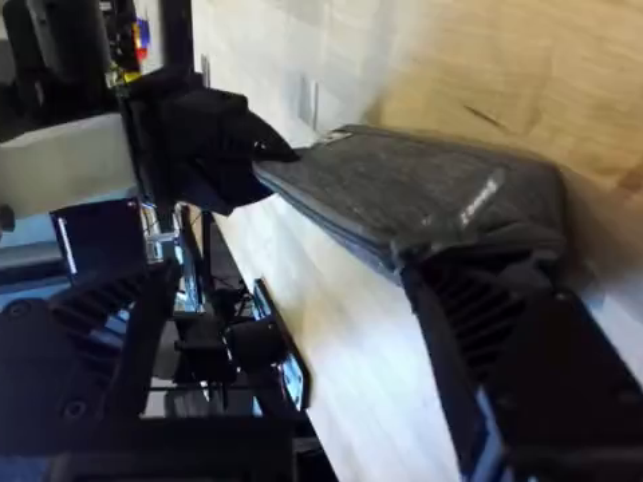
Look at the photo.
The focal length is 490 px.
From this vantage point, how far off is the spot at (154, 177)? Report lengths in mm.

about 375 millimeters

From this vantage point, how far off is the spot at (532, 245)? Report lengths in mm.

about 220 millimeters

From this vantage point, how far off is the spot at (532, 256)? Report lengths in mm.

about 224 millimeters

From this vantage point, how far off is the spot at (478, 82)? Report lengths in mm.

about 270 millimeters

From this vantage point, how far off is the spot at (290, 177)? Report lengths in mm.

about 292 millimeters

